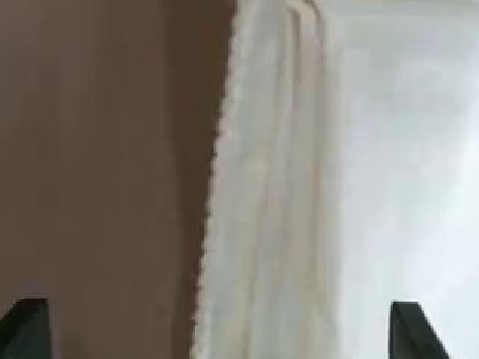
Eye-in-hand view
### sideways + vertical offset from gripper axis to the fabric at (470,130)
right 9.1cm, up 3.9cm

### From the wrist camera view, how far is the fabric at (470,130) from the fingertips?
12.3cm

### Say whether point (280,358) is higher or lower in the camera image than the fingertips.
lower

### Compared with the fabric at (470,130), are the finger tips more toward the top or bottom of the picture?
bottom

